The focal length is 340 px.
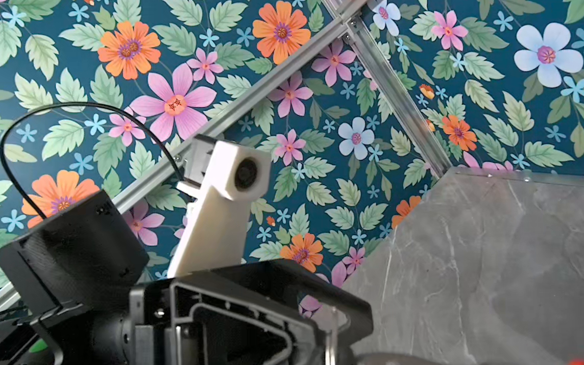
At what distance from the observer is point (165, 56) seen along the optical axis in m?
0.675

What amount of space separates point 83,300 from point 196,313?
9.3 centimetres

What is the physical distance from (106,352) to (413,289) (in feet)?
1.440

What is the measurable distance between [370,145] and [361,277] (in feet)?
0.923

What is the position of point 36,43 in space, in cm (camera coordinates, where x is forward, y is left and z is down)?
(63.6, 43.4, -22.7)

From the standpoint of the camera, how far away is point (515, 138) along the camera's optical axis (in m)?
0.547

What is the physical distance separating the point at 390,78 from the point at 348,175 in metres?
0.222

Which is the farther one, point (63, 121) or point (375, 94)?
point (375, 94)

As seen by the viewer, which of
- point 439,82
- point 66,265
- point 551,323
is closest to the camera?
point 66,265

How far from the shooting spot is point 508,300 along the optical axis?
40.2cm

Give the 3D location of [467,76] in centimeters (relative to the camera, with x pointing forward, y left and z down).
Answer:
(55.2, -30.2, -17.0)

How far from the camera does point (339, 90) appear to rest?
0.748m

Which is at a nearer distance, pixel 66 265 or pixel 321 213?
pixel 66 265

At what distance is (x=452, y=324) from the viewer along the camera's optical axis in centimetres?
43.5

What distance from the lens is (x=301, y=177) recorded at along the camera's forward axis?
0.749 metres

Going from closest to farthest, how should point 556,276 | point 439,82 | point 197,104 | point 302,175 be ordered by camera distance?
point 556,276, point 439,82, point 197,104, point 302,175

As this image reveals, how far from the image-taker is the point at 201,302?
175 mm

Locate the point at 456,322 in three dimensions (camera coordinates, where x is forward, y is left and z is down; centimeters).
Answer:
(43.5, -21.6, 17.1)

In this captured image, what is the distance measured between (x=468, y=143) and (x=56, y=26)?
79.2 cm

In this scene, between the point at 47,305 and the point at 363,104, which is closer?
the point at 47,305

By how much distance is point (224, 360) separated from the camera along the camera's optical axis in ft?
0.606

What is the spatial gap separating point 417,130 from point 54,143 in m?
0.717

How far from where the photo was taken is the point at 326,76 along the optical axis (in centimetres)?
74.0
